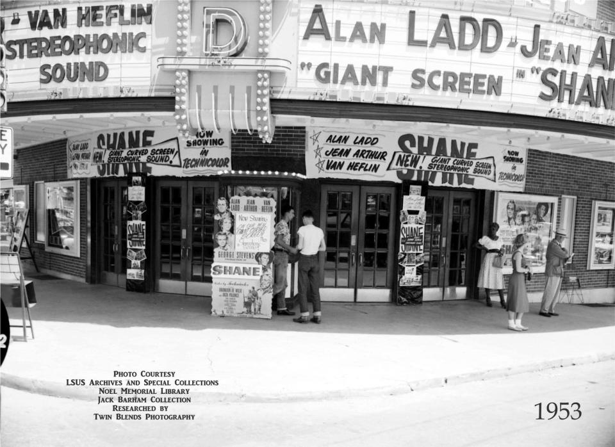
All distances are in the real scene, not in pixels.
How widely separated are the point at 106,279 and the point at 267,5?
294 inches

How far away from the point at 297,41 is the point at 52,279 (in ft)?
29.2

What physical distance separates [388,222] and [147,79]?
18.0 feet

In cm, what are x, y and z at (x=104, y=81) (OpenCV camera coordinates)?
(-351, -246, 861)

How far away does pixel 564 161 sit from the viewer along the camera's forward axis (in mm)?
12195

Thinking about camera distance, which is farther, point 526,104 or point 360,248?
point 360,248

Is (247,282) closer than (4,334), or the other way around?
(4,334)

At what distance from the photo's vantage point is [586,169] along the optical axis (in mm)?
12656

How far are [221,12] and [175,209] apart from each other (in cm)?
440

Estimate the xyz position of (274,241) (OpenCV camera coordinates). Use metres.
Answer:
(-0.60, 0.33, 8.98)

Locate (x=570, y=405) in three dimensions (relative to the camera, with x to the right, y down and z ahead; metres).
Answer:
(3.00, 2.07, 5.67)

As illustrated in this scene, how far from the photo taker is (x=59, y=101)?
8852 millimetres

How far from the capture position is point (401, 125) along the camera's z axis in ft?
28.7

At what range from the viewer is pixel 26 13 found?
9039 millimetres

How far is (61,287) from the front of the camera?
37.4 feet

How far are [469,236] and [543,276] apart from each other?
263 centimetres

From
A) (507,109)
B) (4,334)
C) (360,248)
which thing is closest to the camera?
(4,334)

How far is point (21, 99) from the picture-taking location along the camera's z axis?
9.06 meters

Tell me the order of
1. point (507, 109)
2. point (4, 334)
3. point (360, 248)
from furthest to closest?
point (360, 248) → point (507, 109) → point (4, 334)

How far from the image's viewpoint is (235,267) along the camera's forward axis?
873 centimetres

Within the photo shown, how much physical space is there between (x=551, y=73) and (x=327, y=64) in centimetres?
406

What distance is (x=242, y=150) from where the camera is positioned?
32.4ft

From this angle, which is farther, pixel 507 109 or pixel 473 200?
pixel 473 200
